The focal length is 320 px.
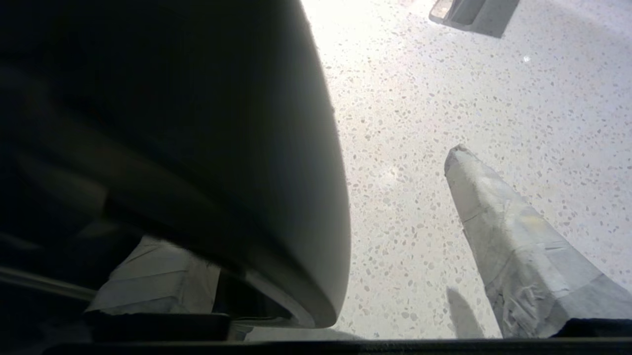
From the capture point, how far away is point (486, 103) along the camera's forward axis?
282 millimetres

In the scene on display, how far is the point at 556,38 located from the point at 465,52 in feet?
0.31

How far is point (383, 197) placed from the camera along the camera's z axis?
241mm

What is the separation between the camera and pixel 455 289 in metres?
0.21

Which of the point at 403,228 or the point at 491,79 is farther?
the point at 491,79

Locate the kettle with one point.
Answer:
(172,123)

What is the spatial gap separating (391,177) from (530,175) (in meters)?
0.11

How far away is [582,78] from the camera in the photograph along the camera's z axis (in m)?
0.29

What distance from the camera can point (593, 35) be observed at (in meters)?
0.32

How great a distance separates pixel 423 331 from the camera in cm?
19.6

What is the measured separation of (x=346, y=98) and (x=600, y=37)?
26.5cm

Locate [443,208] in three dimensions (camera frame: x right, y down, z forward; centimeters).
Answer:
(9.2, 2.3, 23.4)

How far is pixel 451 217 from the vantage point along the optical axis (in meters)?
0.23

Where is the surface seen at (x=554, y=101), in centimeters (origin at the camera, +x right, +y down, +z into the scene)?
(20.8, -6.6, 27.9)

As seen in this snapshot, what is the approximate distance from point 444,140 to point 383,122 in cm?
5.3

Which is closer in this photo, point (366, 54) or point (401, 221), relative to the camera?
point (401, 221)

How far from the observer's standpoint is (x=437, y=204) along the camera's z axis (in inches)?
9.29

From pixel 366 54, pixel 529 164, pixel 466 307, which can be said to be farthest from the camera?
pixel 366 54
